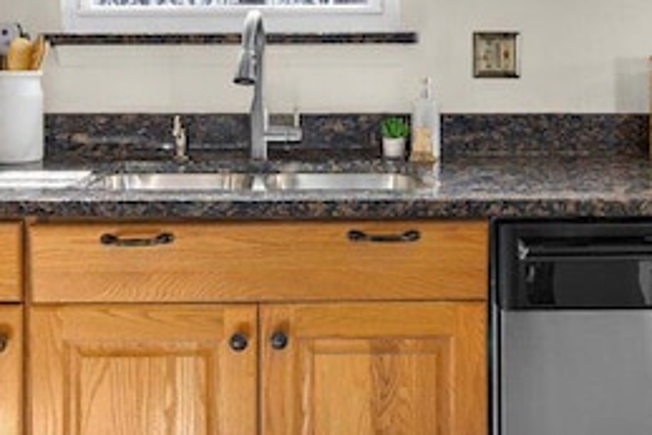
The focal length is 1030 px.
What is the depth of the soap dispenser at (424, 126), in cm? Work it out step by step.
Endpoints: (425, 77), (424, 164)
Actual span ≈ 21.5 cm
Span in the image = √((425 − 424)² + (164 − 77)²) = 87 px
Depth = focal length × actual span / span in the image = 1030 × 21.5 / 87 = 254.5 cm
